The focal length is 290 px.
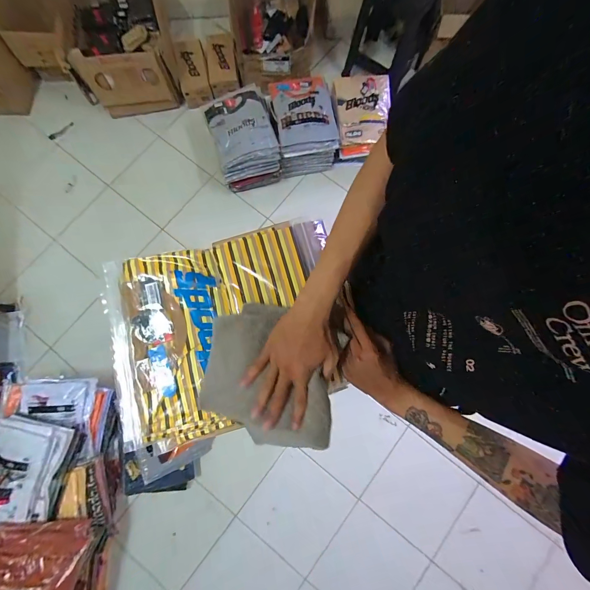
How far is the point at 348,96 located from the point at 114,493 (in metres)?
2.125

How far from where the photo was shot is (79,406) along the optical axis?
121.2 cm

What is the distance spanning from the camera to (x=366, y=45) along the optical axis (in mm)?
1510

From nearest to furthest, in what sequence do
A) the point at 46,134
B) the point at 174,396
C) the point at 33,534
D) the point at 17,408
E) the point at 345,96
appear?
the point at 174,396 → the point at 33,534 → the point at 17,408 → the point at 345,96 → the point at 46,134

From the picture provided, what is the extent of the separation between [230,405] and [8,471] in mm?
1230

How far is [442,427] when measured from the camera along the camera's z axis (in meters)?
0.411

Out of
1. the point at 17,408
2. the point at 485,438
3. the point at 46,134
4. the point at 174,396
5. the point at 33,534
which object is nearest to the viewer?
the point at 485,438

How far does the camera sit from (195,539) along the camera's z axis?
4.190 feet

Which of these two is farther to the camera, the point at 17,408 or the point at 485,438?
the point at 17,408

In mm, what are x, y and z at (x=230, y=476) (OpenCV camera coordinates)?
(-300, 836, 1338)

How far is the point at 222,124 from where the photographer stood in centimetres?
138.5

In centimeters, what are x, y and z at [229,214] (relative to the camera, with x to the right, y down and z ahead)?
(-34.5, -42.7, 153.0)

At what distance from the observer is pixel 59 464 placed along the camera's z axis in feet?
3.625

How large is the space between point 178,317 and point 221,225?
3.707 feet

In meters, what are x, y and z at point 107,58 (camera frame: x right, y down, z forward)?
(-0.885, -1.120, 1.371)

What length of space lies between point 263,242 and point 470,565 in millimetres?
1834

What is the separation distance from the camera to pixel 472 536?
1.387m

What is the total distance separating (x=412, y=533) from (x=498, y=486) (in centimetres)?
143.5

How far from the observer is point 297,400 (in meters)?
0.427

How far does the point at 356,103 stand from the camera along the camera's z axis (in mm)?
1446

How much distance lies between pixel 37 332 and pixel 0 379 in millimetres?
296

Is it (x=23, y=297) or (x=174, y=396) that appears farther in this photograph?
(x=23, y=297)
